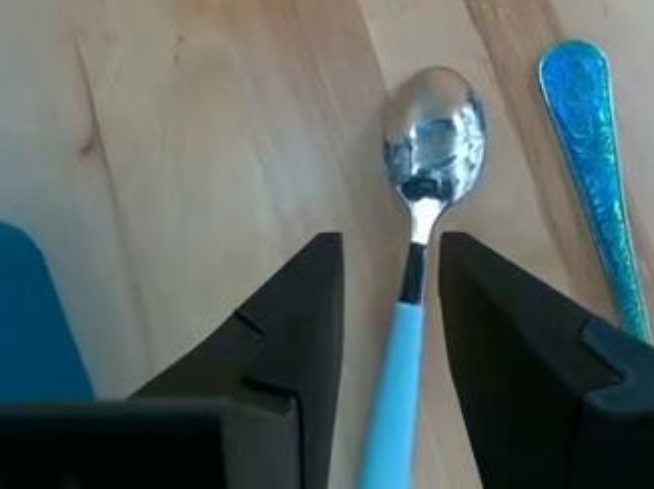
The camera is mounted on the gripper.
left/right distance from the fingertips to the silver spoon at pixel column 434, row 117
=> Right by 1.5 cm.
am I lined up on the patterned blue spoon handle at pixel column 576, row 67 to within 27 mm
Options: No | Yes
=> No
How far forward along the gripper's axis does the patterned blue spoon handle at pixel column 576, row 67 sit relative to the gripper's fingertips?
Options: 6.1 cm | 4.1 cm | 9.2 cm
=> 9.2 cm
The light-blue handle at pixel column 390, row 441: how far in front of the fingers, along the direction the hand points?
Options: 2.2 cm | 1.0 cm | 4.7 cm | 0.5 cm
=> 4.7 cm
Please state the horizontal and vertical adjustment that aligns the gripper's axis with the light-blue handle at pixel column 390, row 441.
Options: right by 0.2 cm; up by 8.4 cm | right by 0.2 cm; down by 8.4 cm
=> right by 0.2 cm; down by 8.4 cm
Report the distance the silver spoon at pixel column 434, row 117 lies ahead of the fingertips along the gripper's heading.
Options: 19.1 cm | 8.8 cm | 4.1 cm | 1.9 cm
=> 8.8 cm
